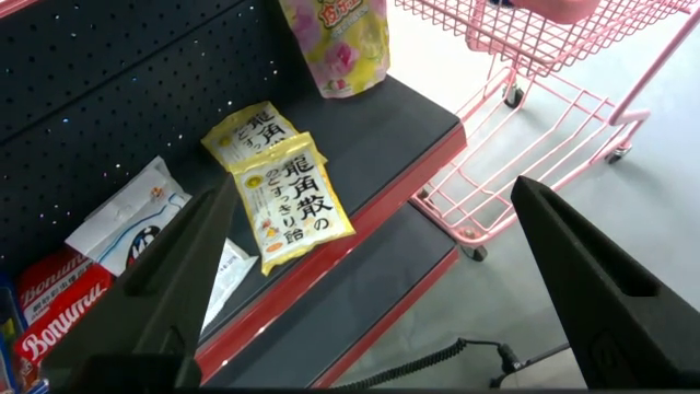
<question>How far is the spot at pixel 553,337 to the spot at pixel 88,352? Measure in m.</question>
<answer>roughly 0.992 m</answer>
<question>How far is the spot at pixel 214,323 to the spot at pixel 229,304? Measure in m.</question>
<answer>roughly 0.027 m</answer>
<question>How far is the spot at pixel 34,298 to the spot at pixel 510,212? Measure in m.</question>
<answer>roughly 0.998 m</answer>
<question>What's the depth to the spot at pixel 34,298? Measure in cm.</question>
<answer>Close to 48.9 cm.</answer>
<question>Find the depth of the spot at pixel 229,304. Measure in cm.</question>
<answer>I'd estimate 45.8 cm.</answer>
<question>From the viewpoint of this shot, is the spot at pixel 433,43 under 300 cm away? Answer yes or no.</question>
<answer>Yes</answer>
